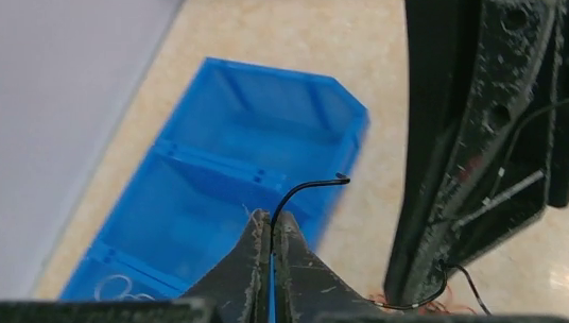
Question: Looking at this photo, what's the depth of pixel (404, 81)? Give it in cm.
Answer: about 67.3cm

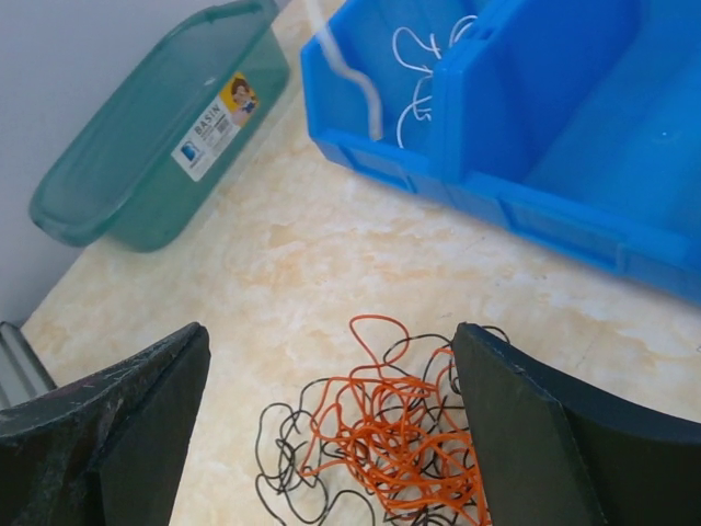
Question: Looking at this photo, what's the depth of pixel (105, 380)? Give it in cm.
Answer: about 9.5cm

